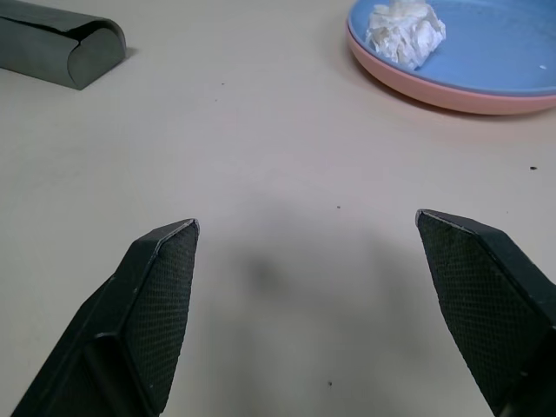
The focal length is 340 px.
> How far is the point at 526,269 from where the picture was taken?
65 millimetres
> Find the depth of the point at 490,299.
68 millimetres
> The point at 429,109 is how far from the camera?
238 millimetres
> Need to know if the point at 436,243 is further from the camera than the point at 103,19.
No
